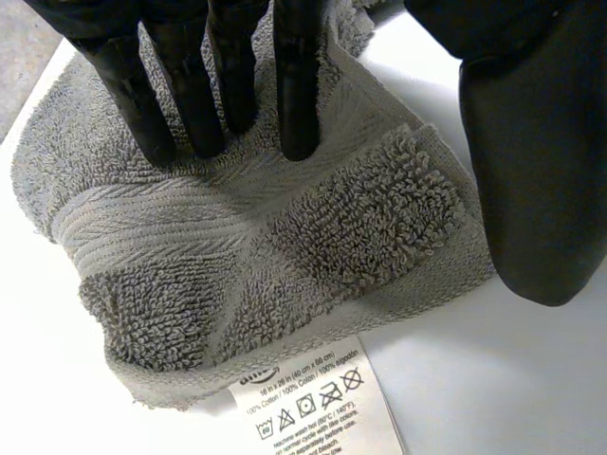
* **the spot at pixel (33,92) z-depth:** 0.614 m
* **measured depth of the spot at pixel (45,71):** 0.618 m
* **distance between the spot at pixel (45,71) and the spot at pixel (33,92):** 0.040 m
* **depth of the spot at pixel (27,53):** 0.609 m
* **the spot at pixel (55,37) range from camera:** 0.629 m
* **the spot at pixel (52,50) z-depth:** 0.629 m
